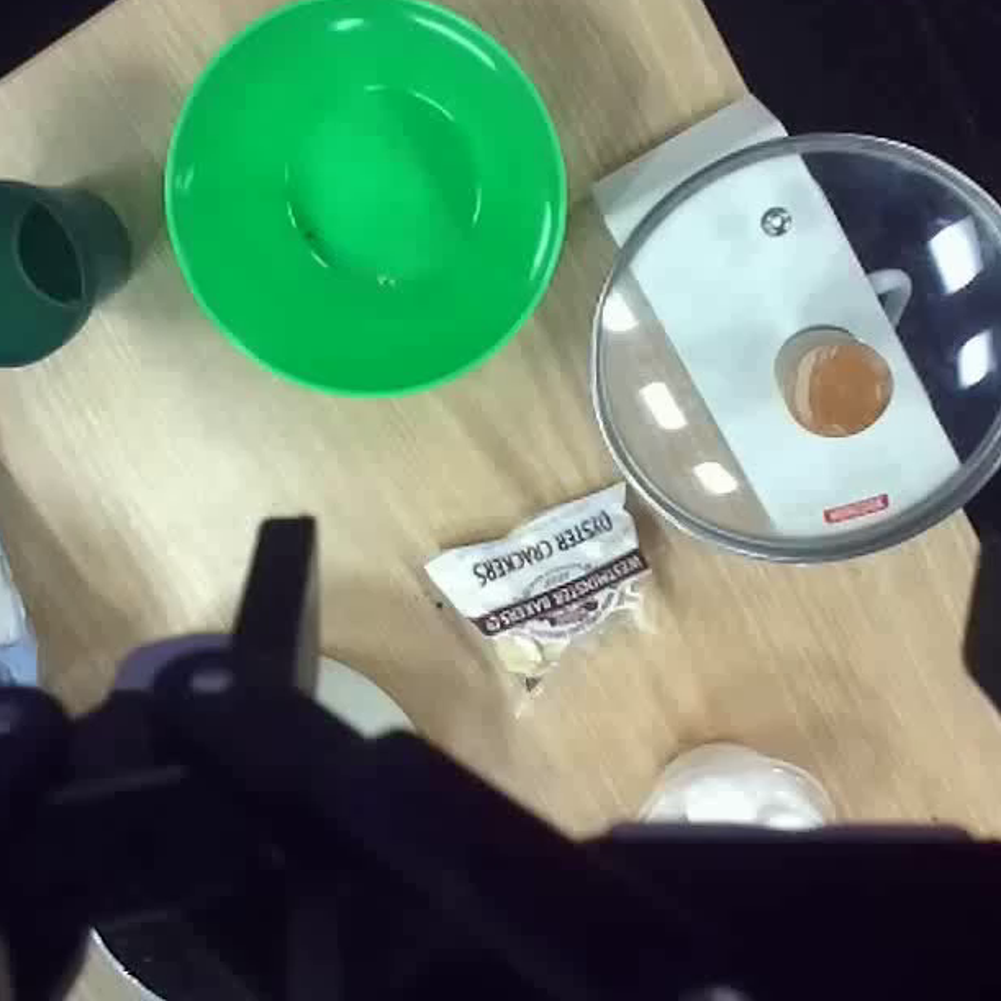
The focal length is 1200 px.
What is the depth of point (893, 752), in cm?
58.8
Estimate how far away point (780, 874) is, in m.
0.091
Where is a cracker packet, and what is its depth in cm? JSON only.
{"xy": [546, 584], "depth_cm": 56.0}
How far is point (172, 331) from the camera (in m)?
0.564
